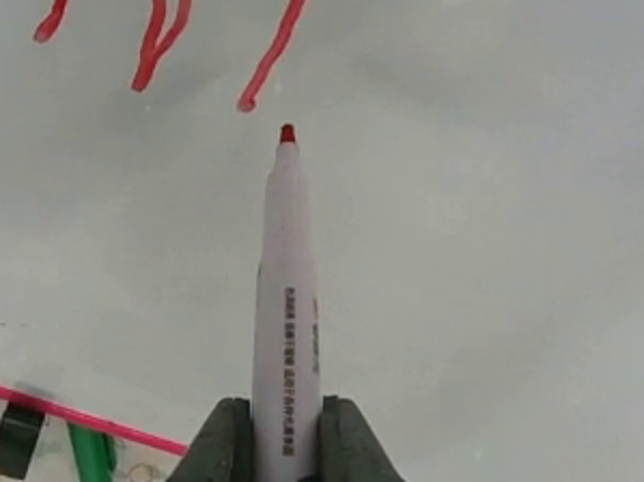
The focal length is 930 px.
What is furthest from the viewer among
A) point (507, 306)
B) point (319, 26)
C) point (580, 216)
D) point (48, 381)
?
point (48, 381)

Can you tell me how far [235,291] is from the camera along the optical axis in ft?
0.84

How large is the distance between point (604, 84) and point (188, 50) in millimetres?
88

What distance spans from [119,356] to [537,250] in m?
0.13

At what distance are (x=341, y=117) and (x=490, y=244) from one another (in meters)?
0.05

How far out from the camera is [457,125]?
0.21 meters

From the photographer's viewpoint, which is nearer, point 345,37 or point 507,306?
point 345,37

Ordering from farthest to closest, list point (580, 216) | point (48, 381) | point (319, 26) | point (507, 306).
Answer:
point (48, 381) → point (507, 306) → point (580, 216) → point (319, 26)

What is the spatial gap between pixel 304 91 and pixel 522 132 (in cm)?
4.9

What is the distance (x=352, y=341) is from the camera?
0.26 meters

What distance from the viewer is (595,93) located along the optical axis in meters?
0.20

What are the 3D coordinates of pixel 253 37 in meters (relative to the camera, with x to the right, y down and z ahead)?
(-0.015, -0.043, 0.200)

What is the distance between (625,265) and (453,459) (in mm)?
100

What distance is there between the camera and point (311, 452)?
11.6cm

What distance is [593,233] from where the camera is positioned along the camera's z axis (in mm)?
226

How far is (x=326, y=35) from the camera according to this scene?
0.20 m

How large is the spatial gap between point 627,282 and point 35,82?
0.15m

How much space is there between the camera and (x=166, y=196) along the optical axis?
0.23 meters

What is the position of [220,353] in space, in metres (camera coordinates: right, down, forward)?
(-0.030, 0.034, 0.276)

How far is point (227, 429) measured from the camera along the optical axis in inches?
4.85

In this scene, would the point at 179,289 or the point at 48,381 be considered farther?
the point at 48,381

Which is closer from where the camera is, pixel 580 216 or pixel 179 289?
pixel 580 216

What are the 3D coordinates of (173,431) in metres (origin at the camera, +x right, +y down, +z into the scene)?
(-0.050, 0.064, 0.306)
